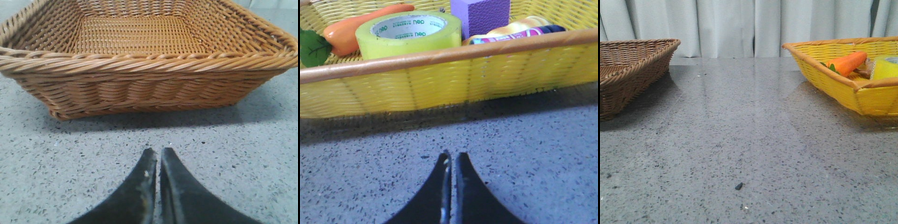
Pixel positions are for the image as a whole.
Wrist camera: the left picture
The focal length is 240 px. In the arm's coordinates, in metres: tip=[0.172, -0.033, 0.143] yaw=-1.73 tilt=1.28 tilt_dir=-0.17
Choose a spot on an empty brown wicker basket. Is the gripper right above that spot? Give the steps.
Empty brown wicker basket: pixel (148, 83)
Going straight down, the gripper lands at: (151, 219)
Offset right in the image: about -0.007 m
Offset up in the image: about 0.075 m
Image right, in the arm's axes = (cos(yaw), sin(yaw)) = (cos(-1.73), sin(-1.73)) = (-0.159, -0.987)
Image up, in the arm's axes = (-sin(yaw), cos(yaw)) = (0.987, -0.159)
Move = offset right * image right + offset up * image up = -0.007 * (-0.159, -0.987) + 0.075 * (0.987, -0.159) = (0.075, -0.005) m
Target = tip + move = (0.172, -0.033) + (0.075, -0.005) = (0.247, -0.038) m
Length of the move = sqrt(0.075^2 + (-0.005)^2) = 0.075 m
Lined up (within 0.02 m)? 0.075 >= 0.02, so no
